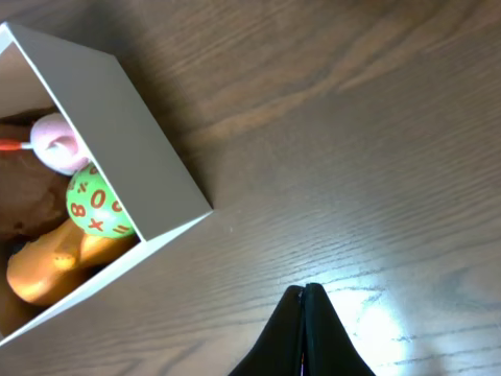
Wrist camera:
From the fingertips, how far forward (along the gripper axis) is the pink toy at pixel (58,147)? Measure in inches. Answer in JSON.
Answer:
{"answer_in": 8.2}
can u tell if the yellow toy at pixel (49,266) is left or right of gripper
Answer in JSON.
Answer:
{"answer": "left"}
